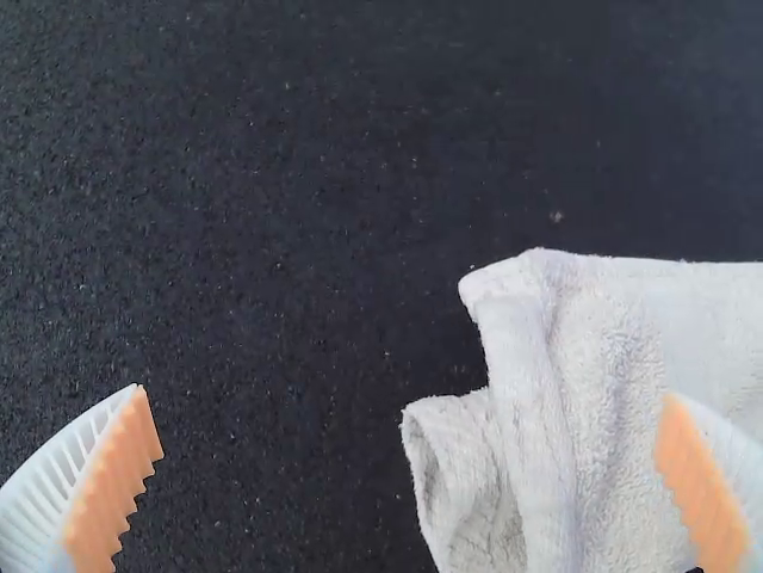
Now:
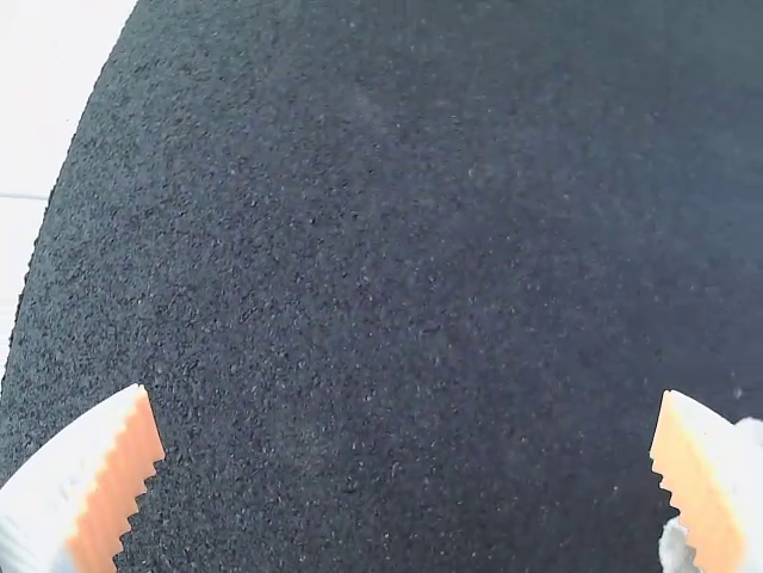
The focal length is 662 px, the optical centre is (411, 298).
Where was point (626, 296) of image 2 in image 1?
[381, 114]
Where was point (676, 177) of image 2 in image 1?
out of view
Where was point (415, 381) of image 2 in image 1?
[125, 257]
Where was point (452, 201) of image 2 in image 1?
[165, 50]
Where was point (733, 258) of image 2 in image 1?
[537, 54]
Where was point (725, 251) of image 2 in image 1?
[524, 47]
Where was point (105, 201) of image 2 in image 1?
out of view
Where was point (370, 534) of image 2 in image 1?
hidden
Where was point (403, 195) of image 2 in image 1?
[114, 58]
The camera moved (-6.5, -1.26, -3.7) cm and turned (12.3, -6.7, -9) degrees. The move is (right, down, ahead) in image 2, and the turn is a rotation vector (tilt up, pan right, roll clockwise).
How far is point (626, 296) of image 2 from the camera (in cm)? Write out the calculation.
Match in image 1: (381, 114)
Lens distortion: too large to triangulate
Estimated depth: about 25.1 cm
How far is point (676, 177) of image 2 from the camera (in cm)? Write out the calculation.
Match in image 1: out of view, so can't triangulate
Estimated depth: about 28.2 cm
